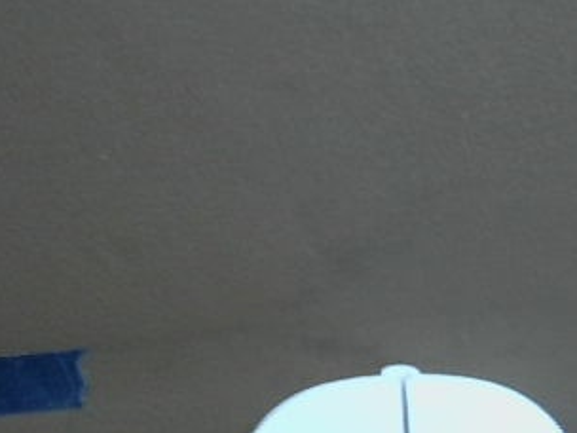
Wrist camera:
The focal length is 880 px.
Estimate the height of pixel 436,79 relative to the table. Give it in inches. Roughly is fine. 0 inches
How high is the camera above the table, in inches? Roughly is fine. 5 inches
